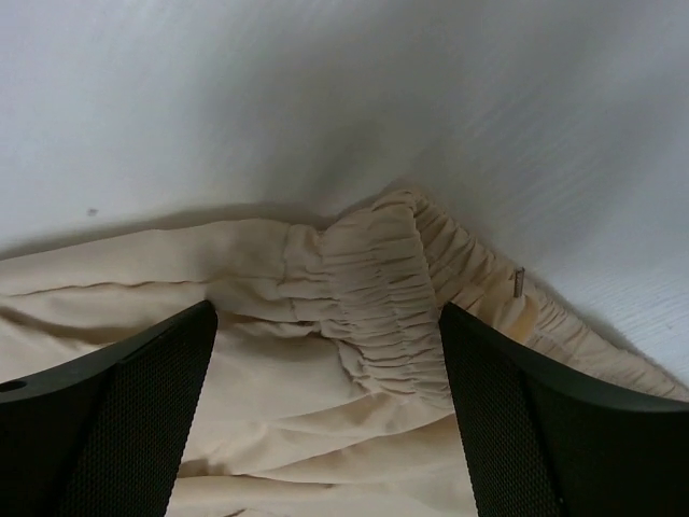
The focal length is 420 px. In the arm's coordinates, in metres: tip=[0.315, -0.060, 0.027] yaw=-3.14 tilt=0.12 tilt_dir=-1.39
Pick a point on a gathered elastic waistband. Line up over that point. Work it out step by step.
Gathered elastic waistband: pixel (377, 292)
Going straight down, the gripper lands at: (326, 311)
Error right in the image ~ 0.017 m
Error up in the image ~ 0.011 m
Image right, in the arm's axes = (cos(yaw), sin(yaw)) = (cos(-3.14), sin(-3.14)) = (-1.000, -0.002)
Image up, in the arm's axes = (-sin(yaw), cos(yaw)) = (0.002, -1.000)
Move = error right * image right + error up * image up = 0.017 * (-1.000, -0.002) + 0.011 * (0.002, -1.000) = (-0.017, -0.011) m
Target = tip + move = (0.315, -0.060) + (-0.017, -0.011) = (0.298, -0.071) m
Length of the move = sqrt((-0.017)**2 + (-0.011)**2) = 0.02025 m
Lined up before the move (within 0.02 m)? 0.02025 >= 0.02, so no
